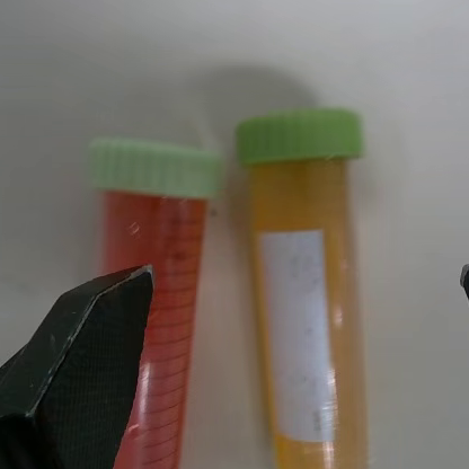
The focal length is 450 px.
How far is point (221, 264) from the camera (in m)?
0.14
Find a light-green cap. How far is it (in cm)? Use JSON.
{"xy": [156, 169], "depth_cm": 11.4}
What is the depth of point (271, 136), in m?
0.12
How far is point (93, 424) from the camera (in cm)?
6.8
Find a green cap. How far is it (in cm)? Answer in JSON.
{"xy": [300, 136], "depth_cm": 11.5}
